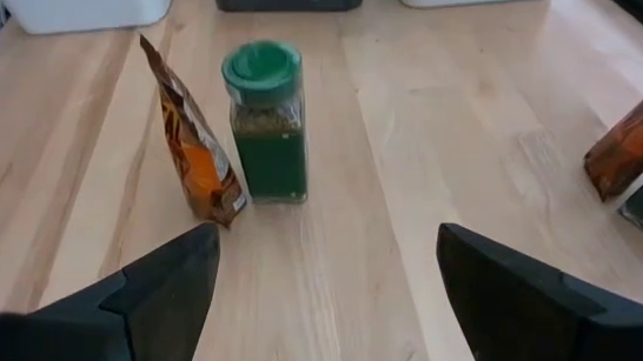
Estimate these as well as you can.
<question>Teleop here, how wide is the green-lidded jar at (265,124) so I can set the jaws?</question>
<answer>about 4.2 cm</answer>
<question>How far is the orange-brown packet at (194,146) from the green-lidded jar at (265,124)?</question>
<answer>about 4.1 cm</answer>
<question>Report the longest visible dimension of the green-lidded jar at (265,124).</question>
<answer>about 10.9 cm</answer>
